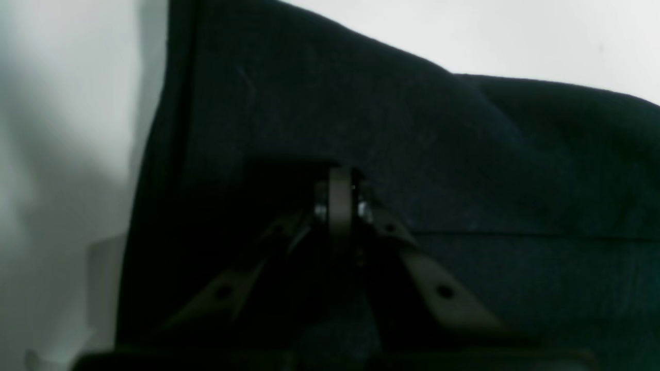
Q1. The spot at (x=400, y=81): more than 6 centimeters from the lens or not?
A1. yes

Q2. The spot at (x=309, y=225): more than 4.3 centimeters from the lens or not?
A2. yes

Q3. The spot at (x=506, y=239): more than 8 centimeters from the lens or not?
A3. yes

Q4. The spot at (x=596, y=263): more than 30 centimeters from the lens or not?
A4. no

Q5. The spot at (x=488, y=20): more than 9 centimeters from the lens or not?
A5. yes

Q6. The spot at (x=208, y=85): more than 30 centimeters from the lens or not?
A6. no

